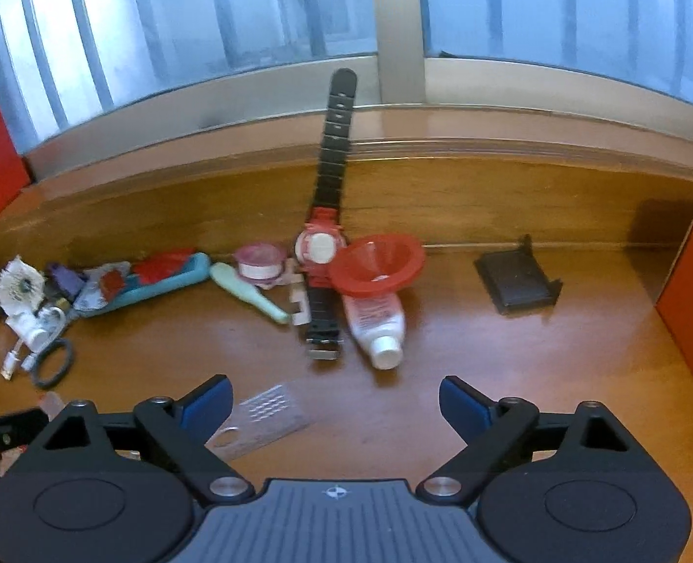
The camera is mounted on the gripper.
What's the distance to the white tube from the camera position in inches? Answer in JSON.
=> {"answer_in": 9.2}
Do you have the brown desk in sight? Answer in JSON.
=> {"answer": true}
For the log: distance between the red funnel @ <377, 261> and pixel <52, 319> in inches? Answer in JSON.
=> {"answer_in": 12.4}
